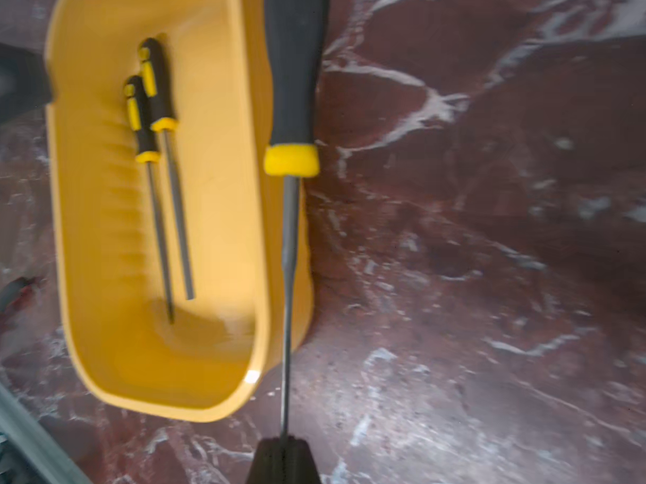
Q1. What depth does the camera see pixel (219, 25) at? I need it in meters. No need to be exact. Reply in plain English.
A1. Relative to the camera, pixel (219, 25) sits at a depth of 0.23 meters.

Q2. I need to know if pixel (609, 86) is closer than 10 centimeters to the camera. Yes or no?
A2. No.

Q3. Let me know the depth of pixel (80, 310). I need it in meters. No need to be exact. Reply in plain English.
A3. The z-distance from the camera to pixel (80, 310) is 0.22 meters.

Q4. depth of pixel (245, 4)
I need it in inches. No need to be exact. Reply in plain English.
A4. In this image, the depth of pixel (245, 4) is roughly 6 inches.

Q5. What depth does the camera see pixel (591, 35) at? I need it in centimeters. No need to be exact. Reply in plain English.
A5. In camera coordinates, pixel (591, 35) has a depth of 16 centimeters.

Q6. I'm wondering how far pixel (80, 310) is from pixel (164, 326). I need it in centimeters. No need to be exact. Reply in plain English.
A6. Going straight from pixel (164, 326) to pixel (80, 310) covers 6 centimeters.

